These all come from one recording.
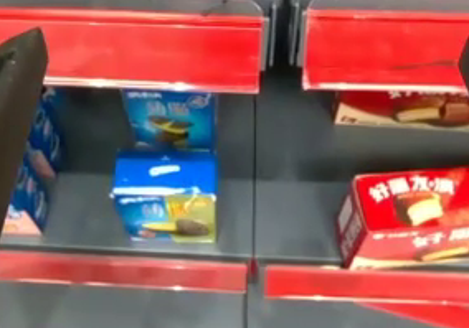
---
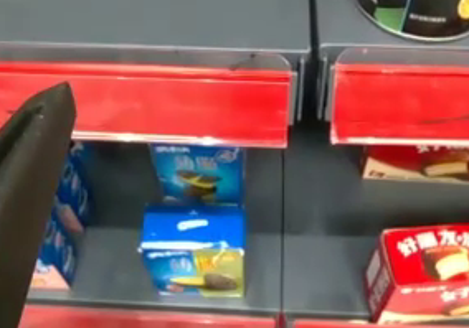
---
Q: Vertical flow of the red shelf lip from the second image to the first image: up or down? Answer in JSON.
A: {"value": "up"}
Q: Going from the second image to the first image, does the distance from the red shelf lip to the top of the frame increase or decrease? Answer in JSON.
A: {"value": "decrease"}
